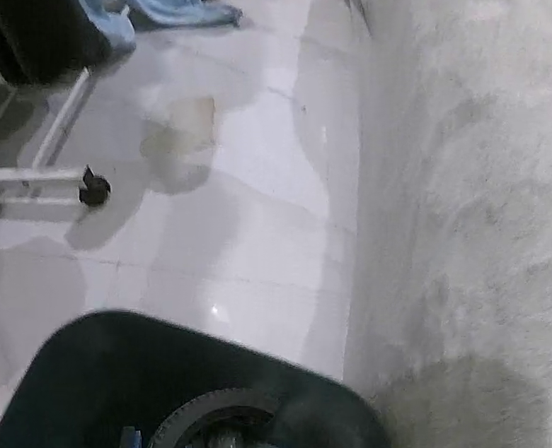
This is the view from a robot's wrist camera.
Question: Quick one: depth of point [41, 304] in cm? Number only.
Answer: 55.4

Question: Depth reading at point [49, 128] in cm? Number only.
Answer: 75.8

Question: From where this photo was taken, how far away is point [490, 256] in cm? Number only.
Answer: 15.4

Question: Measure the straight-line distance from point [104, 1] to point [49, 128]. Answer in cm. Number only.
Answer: 32.2

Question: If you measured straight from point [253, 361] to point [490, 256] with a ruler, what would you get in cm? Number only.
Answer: 13.8

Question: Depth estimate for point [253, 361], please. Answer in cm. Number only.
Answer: 22.8

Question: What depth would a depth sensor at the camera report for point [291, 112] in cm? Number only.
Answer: 76.3

